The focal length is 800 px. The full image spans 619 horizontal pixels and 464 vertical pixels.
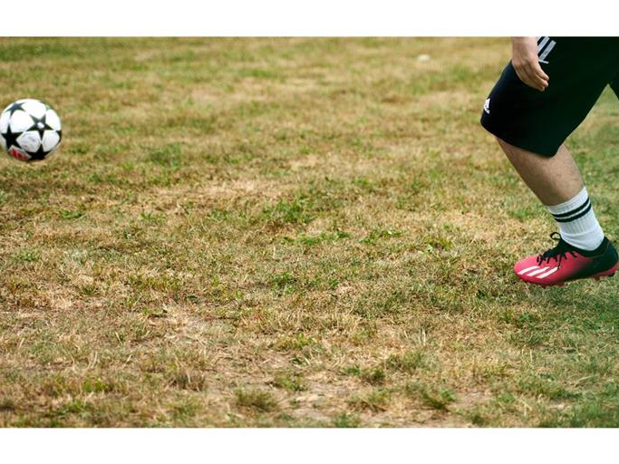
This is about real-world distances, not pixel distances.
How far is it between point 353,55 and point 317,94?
8.73ft

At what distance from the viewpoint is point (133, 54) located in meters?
11.3

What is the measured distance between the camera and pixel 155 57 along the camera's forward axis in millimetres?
11204

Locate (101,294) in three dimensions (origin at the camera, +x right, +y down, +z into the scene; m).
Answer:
(-1.06, 0.32, 4.07)

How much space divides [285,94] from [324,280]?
5.26 metres

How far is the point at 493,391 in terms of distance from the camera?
3.11 metres

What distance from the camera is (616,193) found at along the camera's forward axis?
573 cm

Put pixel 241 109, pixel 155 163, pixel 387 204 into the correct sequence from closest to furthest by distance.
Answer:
1. pixel 387 204
2. pixel 155 163
3. pixel 241 109

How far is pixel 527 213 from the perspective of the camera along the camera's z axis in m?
5.26

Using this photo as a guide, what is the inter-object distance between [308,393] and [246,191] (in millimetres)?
2887

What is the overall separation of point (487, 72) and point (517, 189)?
16.3 feet

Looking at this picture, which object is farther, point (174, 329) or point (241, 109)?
point (241, 109)

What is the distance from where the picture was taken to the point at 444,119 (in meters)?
8.10

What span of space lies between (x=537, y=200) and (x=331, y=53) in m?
6.82

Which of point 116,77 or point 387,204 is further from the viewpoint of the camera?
point 116,77

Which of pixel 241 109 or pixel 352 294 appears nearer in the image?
pixel 352 294

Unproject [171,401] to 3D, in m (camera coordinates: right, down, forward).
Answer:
(-0.52, 0.64, 3.03)

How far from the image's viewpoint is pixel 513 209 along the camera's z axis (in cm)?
535

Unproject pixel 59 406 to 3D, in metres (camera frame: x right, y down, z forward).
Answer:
(-0.93, 0.65, 3.00)

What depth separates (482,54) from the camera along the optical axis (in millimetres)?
11739

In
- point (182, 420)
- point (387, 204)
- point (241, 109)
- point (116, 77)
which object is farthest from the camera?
point (116, 77)

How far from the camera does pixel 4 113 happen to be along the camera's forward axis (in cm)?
606

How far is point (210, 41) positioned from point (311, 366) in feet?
33.0
